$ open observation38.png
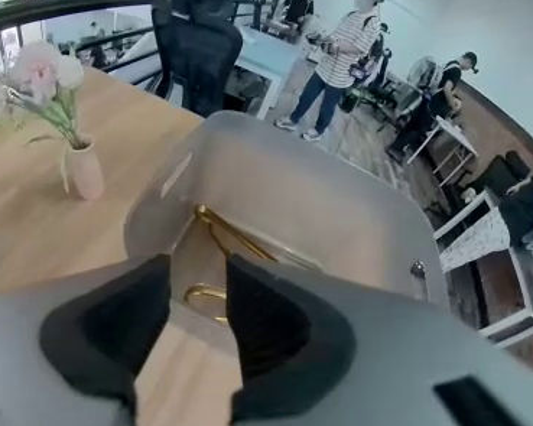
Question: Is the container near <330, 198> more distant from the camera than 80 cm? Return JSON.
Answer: {"answer": false}

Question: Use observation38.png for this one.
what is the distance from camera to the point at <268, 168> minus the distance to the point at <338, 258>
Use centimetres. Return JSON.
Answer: {"answer_cm": -11.8}

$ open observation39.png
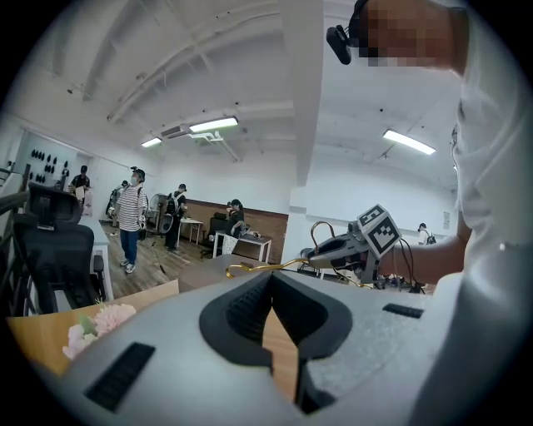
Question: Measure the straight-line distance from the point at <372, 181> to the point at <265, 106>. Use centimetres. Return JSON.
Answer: {"answer_cm": 303.4}

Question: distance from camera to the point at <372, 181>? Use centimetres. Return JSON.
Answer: {"answer_cm": 263.2}

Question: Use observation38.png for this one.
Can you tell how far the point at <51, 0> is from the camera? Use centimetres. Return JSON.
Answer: {"answer_cm": 26.9}

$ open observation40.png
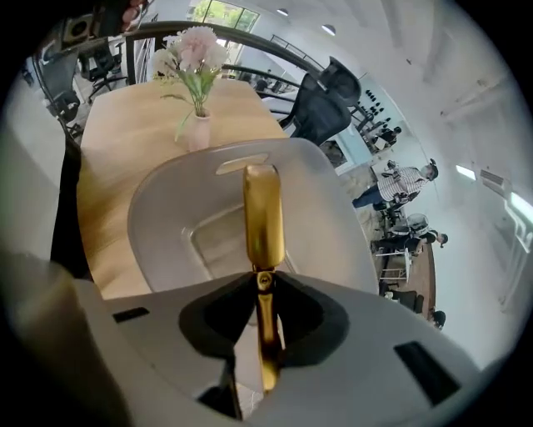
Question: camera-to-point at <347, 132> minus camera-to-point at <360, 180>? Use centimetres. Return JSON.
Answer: {"answer_cm": -178.1}

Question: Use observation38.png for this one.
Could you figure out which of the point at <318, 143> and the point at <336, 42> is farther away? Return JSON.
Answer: {"answer": "point at <318, 143>"}

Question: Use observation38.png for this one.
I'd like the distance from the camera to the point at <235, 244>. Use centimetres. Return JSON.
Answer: {"answer_cm": 45.3}

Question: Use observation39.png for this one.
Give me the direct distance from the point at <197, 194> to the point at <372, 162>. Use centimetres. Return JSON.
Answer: {"answer_cm": 517.6}

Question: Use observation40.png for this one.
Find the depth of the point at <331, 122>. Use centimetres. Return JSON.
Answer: {"answer_cm": 60.6}

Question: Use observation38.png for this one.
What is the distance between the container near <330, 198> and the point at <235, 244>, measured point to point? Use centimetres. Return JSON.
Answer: {"answer_cm": 20.3}

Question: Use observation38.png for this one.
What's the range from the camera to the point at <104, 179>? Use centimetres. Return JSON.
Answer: {"answer_cm": 38.1}

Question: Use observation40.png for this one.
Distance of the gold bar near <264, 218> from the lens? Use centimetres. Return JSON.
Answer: {"answer_cm": 7.4}

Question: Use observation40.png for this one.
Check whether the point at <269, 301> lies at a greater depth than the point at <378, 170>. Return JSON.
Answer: {"answer": false}

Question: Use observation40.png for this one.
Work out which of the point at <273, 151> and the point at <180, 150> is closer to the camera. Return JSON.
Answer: {"answer": "point at <273, 151>"}

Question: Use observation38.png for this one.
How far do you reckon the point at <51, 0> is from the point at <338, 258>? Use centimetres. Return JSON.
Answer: {"answer_cm": 120.4}

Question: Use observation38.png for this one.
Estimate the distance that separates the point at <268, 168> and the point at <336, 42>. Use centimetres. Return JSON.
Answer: {"answer_cm": 188.4}

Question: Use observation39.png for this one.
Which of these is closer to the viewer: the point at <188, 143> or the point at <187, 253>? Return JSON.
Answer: {"answer": "point at <187, 253>"}

